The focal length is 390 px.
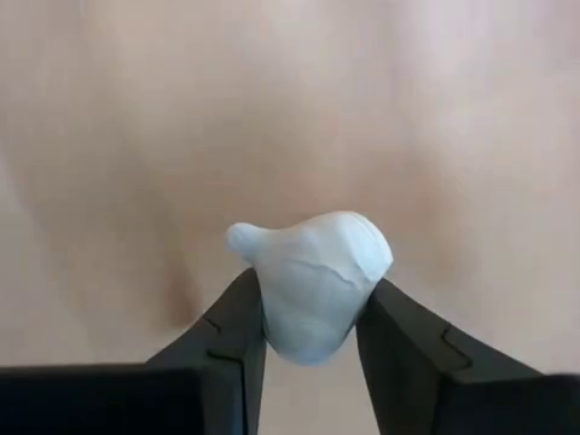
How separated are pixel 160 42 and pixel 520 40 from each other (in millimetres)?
107

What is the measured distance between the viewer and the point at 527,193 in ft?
0.42

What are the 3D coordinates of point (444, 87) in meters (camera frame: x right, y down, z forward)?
(0.047, -0.039, 0.120)

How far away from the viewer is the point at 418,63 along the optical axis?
119 mm

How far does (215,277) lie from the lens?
137 mm

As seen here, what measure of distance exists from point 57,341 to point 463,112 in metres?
0.16

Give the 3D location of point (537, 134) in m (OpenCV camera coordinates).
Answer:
(0.077, -0.026, 0.124)

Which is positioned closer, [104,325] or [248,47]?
[248,47]

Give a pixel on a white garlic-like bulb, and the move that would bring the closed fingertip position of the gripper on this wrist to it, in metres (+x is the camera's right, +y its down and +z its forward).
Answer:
(311, 280), offset (-0.004, -0.005, -0.020)

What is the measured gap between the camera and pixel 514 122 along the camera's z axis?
123 mm

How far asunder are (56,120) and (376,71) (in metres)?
0.10

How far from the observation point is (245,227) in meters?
0.10

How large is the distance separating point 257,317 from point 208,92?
7.6cm

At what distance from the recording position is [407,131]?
0.12 metres

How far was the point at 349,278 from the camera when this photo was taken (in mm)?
90

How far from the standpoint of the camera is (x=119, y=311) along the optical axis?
0.14 metres

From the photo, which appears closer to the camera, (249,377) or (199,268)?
(249,377)

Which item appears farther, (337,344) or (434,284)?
(434,284)
